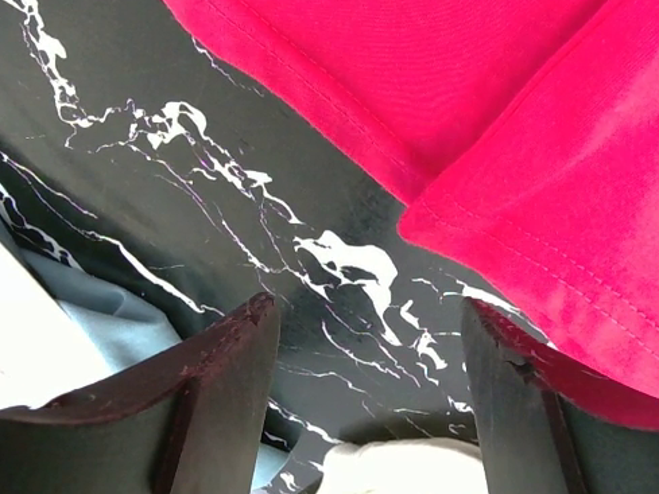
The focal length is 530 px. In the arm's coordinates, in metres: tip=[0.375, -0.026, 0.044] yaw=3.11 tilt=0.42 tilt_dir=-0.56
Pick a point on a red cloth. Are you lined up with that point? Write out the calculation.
Red cloth: pixel (573, 86)
Where the gripper would land: (408, 241)
Gap right in the picture ≈ 0.039 m
Gap up in the picture ≈ 0.062 m
Picture right, in the arm's axes = (cos(yaw), sin(yaw)) = (cos(3.11), sin(3.11)) = (-1.000, 0.032)
Picture up, in the arm's axes = (-sin(yaw), cos(yaw)) = (-0.032, -1.000)
Move = gap right · picture right + gap up · picture up = 0.039 · (-1.000, 0.032) + 0.062 · (-0.032, -1.000) = (-0.041, -0.061) m
Goal = tip + move = (0.375, -0.026) + (-0.041, -0.061) = (0.334, -0.087) m
Length of the move = √((-0.041)² + (-0.061)²) = 0.073 m
Lined up (within 0.02 m)? 0.073 ≥ 0.02, so no
